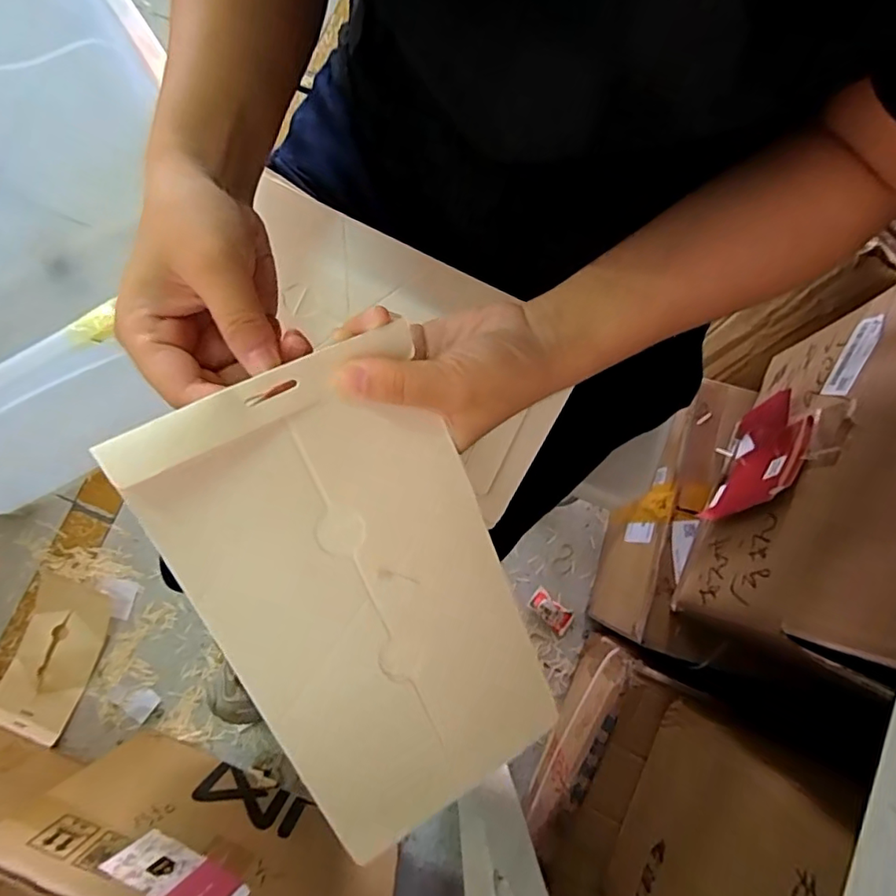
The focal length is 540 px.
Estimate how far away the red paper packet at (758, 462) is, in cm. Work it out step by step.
Opposite edges: (788, 389), (734, 515)
True span ≈ 14.4 cm
Span in the image = sqrt((788 - 734)^2 + (515 - 389)^2) = 137 px
Distance from the camera = focal length * true span / span in the image = 540 * 14.4 / 137 = 56.8 cm
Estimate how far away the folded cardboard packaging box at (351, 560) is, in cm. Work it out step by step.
Opposite edges: (247, 379), (441, 808)
True span ≈ 21.1 cm
Span in the image = sqrt((441 - 247)^2 + (808 - 379)^2) = 471 px
Distance from the camera = focal length * true span / span in the image = 540 * 21.1 / 471 = 24.2 cm
